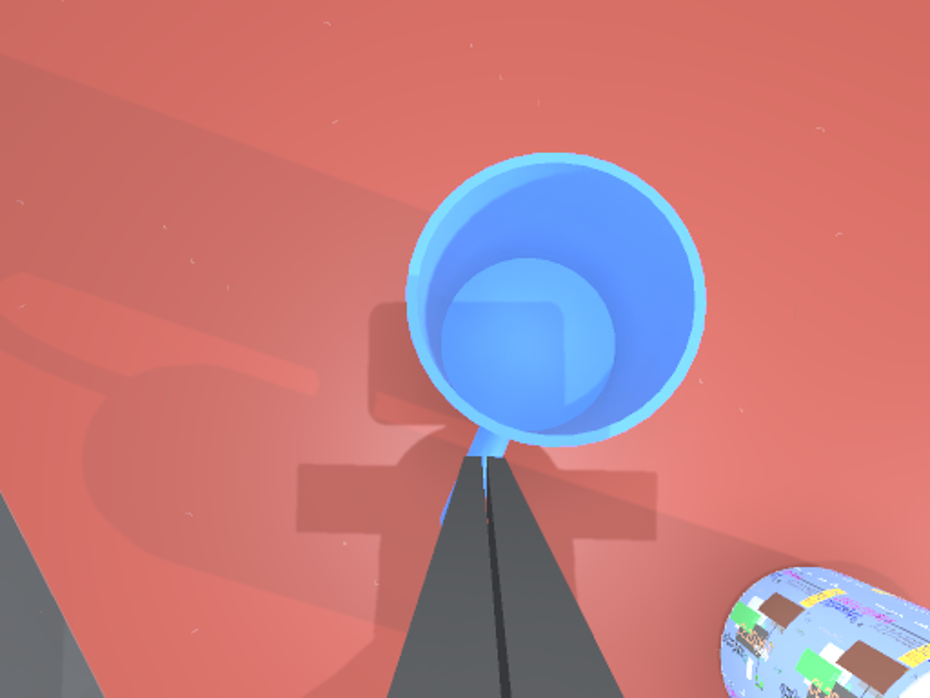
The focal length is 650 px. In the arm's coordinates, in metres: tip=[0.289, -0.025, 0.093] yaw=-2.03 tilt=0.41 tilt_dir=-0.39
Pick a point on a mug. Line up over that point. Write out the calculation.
Mug: at (554, 302)
Where the gripper would land: (483, 453)
Offset right in the picture ≈ 0.030 m
Offset up in the picture ≈ 0.061 m
Picture right, in the arm's axes = (cos(yaw), sin(yaw)) = (cos(-2.03), sin(-2.03)) = (-0.443, -0.896)
Picture up, in the arm's axes = (-sin(yaw), cos(yaw)) = (0.896, -0.443)
Move = offset right · picture right + offset up · picture up = 0.030 · (-0.443, -0.896) + 0.061 · (0.896, -0.443) = (0.041, -0.054) m
New position = tip + move = (0.289, -0.025) + (0.041, -0.054) = (0.330, -0.079) m
Distance to move = √(0.041² + (-0.054)²) = 0.068 m
Lined up before moving (within 0.02 m)? 0.068 ≥ 0.02, so no
